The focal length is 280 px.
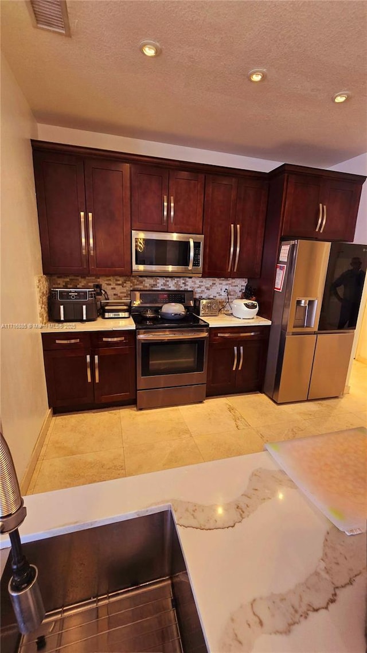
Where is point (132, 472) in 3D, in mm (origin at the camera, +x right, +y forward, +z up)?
(-360, 1968, -1035)

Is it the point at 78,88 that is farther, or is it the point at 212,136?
the point at 212,136

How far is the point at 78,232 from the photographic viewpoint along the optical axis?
8.29 feet

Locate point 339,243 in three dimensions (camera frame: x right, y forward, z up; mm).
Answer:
(1481, 2641, 788)

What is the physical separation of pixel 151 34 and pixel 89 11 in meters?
0.31

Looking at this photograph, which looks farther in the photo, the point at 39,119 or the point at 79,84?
the point at 39,119

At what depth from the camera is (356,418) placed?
109 inches

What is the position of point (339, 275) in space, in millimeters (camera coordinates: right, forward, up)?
(1544, 2742, 501)

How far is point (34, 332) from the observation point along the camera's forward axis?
2.17 metres

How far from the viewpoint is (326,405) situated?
3.03 metres

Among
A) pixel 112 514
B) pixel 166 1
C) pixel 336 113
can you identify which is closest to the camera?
pixel 112 514

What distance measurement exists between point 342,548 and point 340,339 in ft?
8.68

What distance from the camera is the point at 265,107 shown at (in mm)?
2102

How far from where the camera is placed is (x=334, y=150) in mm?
2809

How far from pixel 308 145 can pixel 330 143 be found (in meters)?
0.19

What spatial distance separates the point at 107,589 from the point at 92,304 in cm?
208

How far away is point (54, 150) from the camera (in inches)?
91.3

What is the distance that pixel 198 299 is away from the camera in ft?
10.2

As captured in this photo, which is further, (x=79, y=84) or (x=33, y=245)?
(x=33, y=245)

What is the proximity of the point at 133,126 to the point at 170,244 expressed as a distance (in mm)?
1053

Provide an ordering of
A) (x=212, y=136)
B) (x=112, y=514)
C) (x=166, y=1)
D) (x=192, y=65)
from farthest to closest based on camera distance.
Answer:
(x=212, y=136) → (x=192, y=65) → (x=166, y=1) → (x=112, y=514)

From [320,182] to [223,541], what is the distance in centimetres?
314

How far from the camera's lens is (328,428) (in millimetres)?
2576
